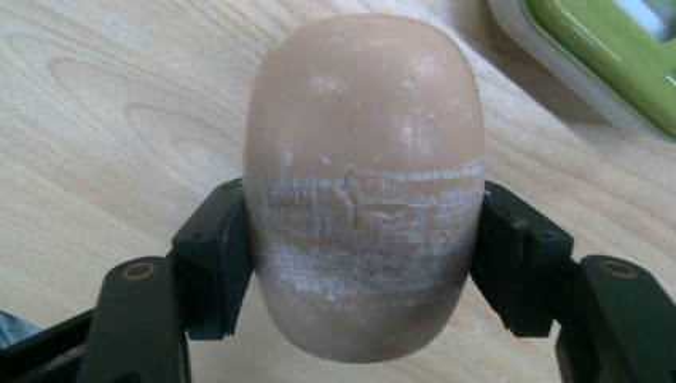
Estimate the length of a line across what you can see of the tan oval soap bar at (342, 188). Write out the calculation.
True size ≈ 5.4 cm
Edges: (244, 188), (482, 188)
Apparent size = 482 - 244 = 238 px
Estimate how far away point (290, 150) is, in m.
0.07
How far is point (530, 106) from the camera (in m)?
0.13
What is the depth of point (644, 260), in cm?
15.5
